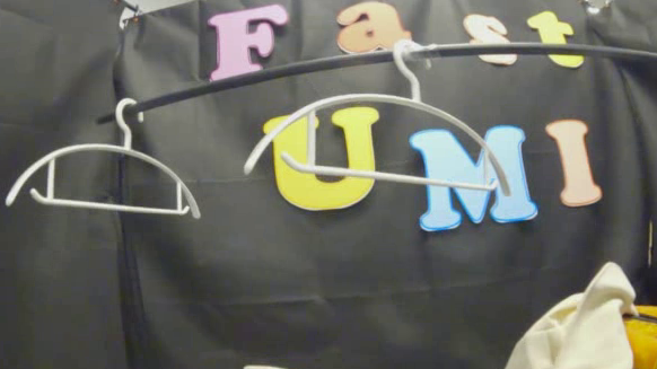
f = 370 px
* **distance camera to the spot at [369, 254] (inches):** 36
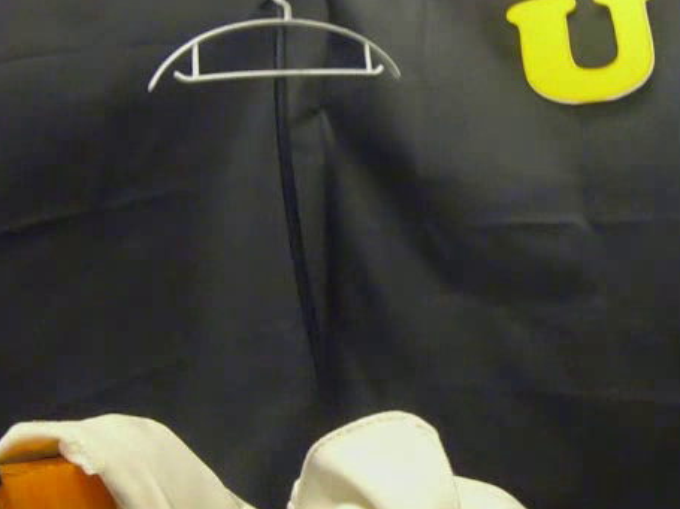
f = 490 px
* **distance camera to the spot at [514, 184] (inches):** 36
